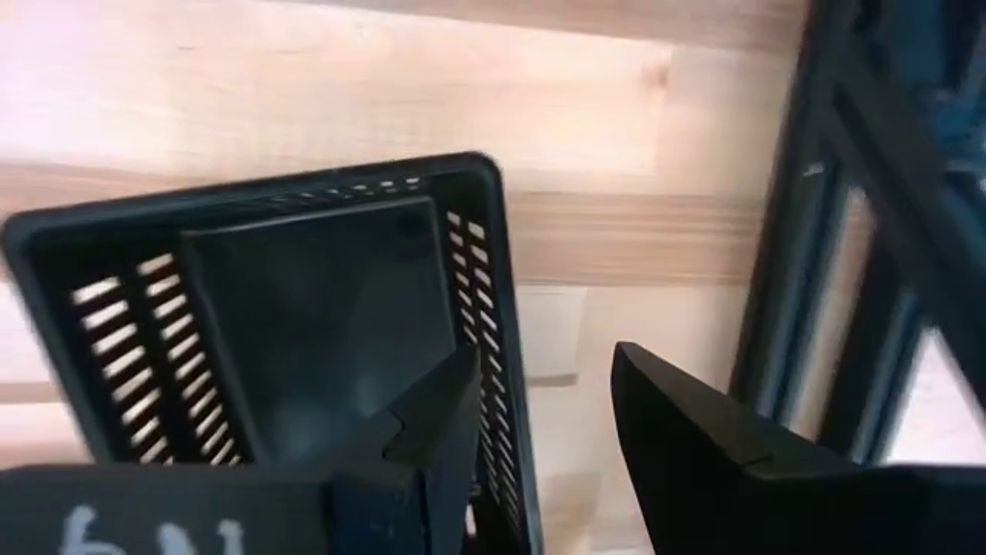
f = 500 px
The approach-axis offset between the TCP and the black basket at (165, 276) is 47 mm.
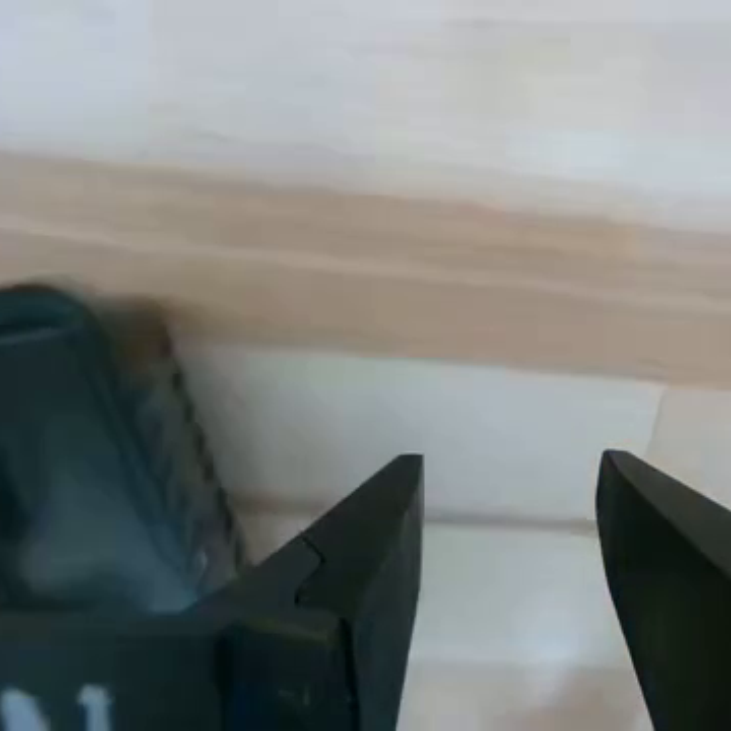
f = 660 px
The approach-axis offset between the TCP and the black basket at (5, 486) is 33 mm.
